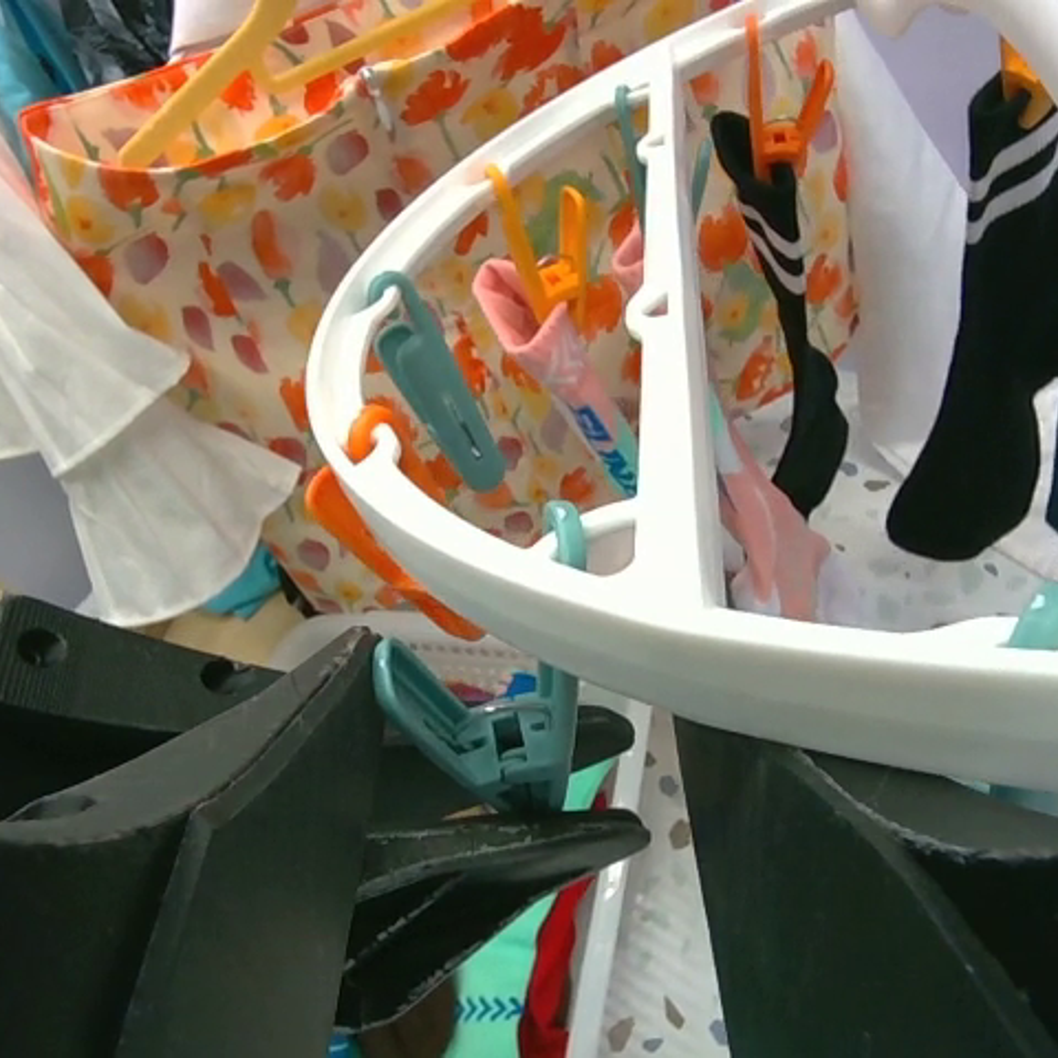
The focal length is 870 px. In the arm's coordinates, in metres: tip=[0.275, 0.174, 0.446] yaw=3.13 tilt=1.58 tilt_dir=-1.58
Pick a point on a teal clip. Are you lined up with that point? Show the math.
Teal clip: pixel (508, 750)
Spot straight below the gripper: (525, 646)
Gap right in the picture: about -0.009 m
Gap up in the picture: about -0.010 m
Picture right, in the arm's axes = (cos(yaw), sin(yaw)) = (cos(3.13), sin(3.13)) = (-1.000, 0.012)
Picture up, in the arm's axes = (-sin(yaw), cos(yaw)) = (-0.012, -1.000)
Move = gap right * picture right + gap up * picture up = -0.009 * (-1.000, 0.012) + (-0.010) * (-0.012, -1.000) = (0.009, 0.010) m
Goal = tip + move = (0.275, 0.174) + (0.009, 0.010) = (0.284, 0.184) m
Distance to move = sqrt(0.009^2 + 0.010^2) = 0.013 m
Lined up (within 0.02 m)? 0.013 < 0.02, so yes
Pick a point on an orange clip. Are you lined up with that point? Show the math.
Orange clip: pixel (362, 435)
Spot straight below the gripper: (525, 646)
Gap right in the picture: about -0.023 m
Gap up in the picture: about 0.034 m
Picture right, in the arm's axes = (cos(yaw), sin(yaw)) = (cos(3.13), sin(3.13)) = (-1.000, 0.012)
Picture up, in the arm's axes = (-sin(yaw), cos(yaw)) = (-0.012, -1.000)
Move = gap right * picture right + gap up * picture up = -0.023 * (-1.000, 0.012) + 0.034 * (-0.012, -1.000) = (0.023, -0.034) m
Goal = tip + move = (0.275, 0.174) + (0.023, -0.034) = (0.298, 0.140) m
Distance to move = sqrt(0.023^2 + (-0.034)^2) = 0.041 m
Lined up (within 0.02 m)? 0.041 >= 0.02, so no
